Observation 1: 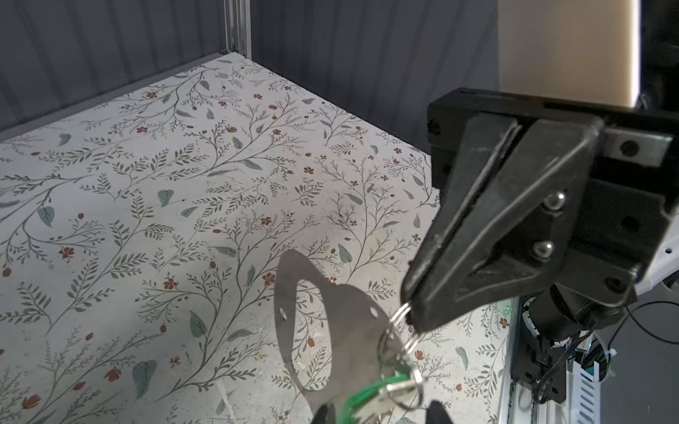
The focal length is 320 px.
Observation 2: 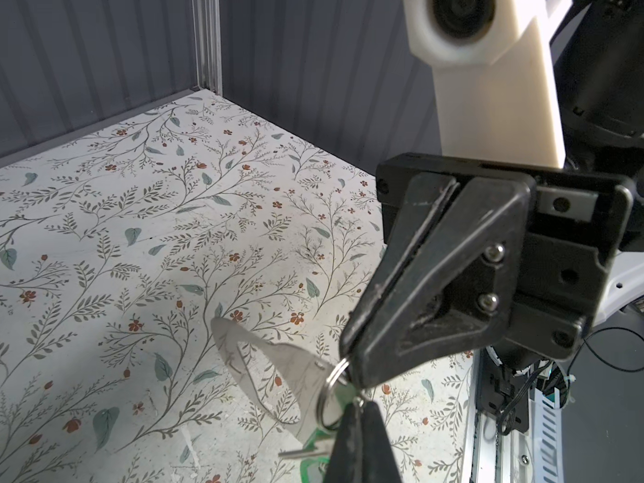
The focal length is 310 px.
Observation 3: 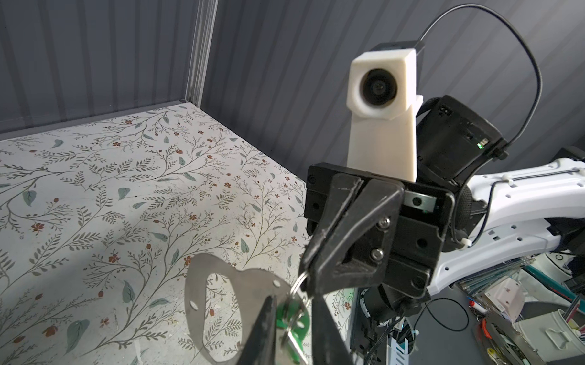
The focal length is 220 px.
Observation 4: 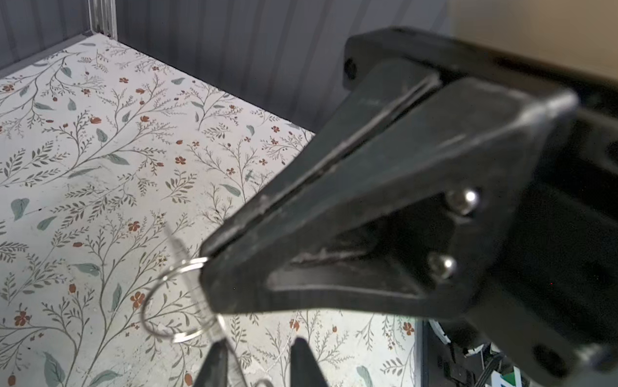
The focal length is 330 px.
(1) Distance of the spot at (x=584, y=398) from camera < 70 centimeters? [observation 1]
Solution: Yep.
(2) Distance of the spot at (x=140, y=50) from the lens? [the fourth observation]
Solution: About 68.2 centimeters.
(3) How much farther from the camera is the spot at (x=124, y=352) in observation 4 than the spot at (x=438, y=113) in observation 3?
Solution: 11.2 centimeters.
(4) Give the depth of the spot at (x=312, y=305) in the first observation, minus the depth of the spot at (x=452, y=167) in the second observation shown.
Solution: 26.9 centimeters.
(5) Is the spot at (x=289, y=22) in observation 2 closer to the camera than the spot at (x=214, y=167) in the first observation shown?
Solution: Nope.
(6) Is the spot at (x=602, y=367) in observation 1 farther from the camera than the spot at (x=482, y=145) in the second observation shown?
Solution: Yep.
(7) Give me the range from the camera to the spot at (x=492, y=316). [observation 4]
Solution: About 10.8 centimeters.
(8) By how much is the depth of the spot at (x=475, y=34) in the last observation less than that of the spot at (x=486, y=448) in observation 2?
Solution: 24.6 centimeters.
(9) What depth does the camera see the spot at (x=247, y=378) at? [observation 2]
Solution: About 34.8 centimeters.
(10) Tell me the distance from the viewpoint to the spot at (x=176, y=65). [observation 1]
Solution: About 72.1 centimeters.
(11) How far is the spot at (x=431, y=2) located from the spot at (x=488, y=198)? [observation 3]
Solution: About 44.2 centimeters.
